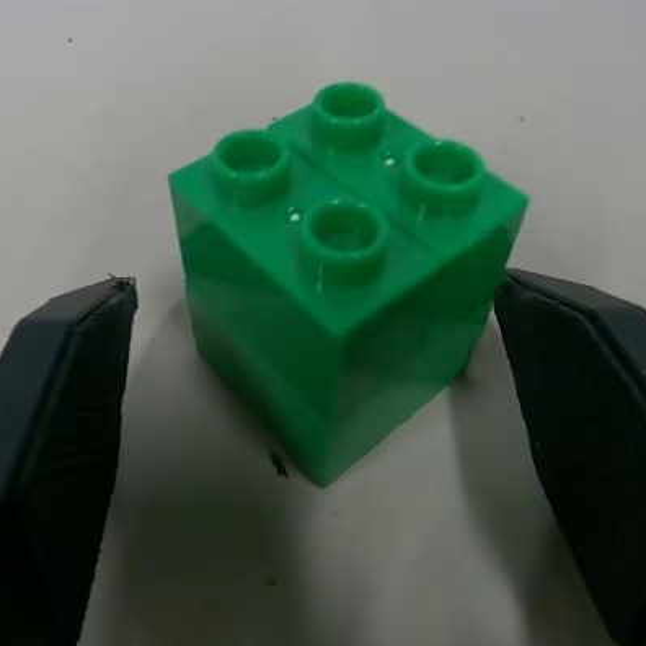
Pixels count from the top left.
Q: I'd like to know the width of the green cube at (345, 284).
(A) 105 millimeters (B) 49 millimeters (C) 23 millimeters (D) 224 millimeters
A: B
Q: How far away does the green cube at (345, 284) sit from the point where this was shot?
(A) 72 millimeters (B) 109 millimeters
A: A
